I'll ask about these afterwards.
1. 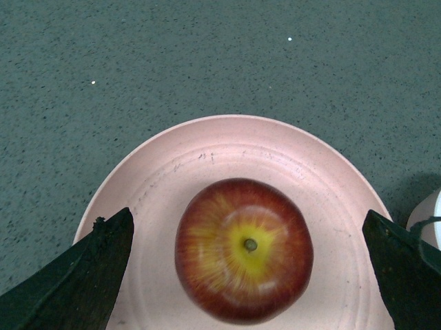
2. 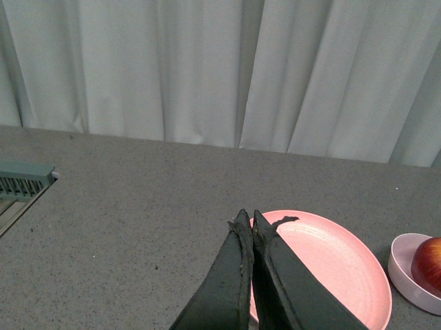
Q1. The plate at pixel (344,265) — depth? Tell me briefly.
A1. Looks like 42 cm.

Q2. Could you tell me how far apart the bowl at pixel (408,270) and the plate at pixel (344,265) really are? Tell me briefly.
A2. Roughly 9 cm in a straight line.

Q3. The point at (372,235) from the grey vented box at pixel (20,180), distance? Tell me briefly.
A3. About 72 cm apart.

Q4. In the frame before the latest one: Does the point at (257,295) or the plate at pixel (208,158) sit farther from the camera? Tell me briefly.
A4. The plate at pixel (208,158).

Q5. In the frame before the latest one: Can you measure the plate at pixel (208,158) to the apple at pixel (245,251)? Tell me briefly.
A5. Around 10 cm, point to point.

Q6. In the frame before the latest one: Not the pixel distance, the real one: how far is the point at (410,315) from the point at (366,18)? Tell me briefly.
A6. ~39 cm

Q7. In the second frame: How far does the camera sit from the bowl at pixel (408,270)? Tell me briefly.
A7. Estimated at 42 cm.

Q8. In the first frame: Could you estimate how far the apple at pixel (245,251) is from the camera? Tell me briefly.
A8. About 13 cm.

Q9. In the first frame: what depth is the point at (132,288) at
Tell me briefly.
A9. The camera is 18 cm from the point at (132,288).

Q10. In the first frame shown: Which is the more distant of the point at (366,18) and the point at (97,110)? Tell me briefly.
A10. The point at (366,18) is the farther one.

